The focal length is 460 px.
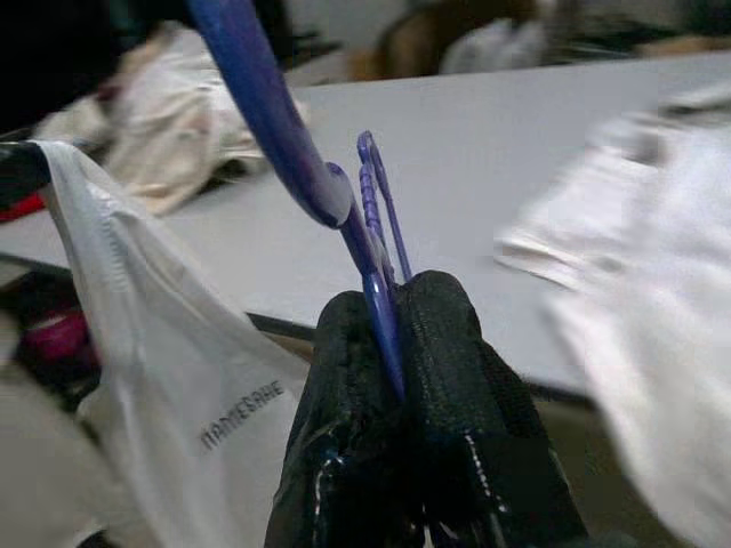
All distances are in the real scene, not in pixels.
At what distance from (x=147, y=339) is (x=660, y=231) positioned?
1.155ft

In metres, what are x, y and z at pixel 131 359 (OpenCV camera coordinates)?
(-0.160, 0.061, 0.312)

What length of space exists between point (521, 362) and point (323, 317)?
201mm

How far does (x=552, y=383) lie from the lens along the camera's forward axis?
0.236 metres

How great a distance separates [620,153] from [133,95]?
1.791ft

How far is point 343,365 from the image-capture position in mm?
67

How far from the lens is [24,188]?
226 mm

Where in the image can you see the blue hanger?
(275, 126)

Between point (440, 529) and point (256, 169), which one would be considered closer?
point (440, 529)

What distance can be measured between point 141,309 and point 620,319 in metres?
0.289

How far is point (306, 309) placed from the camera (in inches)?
13.09

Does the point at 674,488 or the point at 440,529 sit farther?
the point at 674,488

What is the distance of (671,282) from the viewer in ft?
0.843

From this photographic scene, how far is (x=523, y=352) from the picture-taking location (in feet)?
0.853

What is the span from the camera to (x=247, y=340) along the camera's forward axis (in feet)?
1.052

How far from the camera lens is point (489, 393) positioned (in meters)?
0.062

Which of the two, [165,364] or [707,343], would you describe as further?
[165,364]

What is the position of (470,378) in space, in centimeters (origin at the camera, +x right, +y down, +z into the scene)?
(1.4, 1.5, 6.4)
